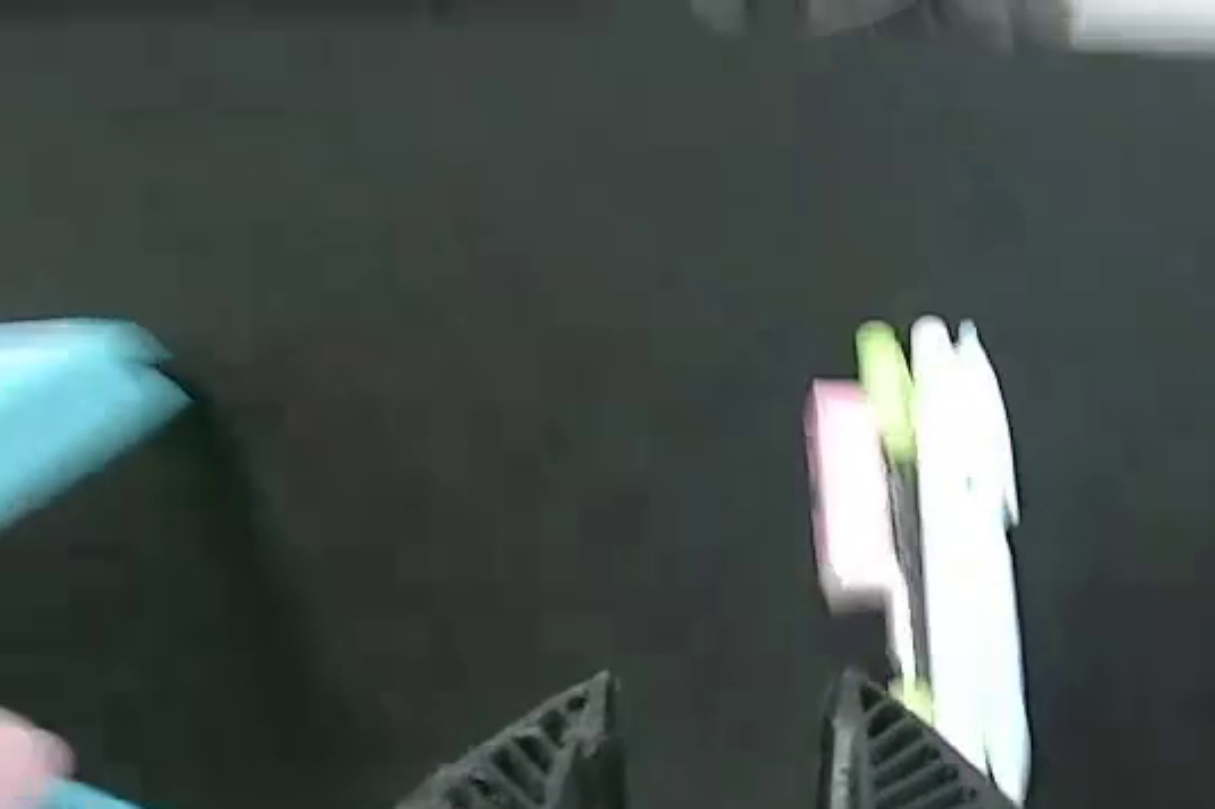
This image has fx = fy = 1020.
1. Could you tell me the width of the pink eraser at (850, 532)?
20 millimeters.
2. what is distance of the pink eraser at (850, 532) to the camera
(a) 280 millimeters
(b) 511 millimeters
a
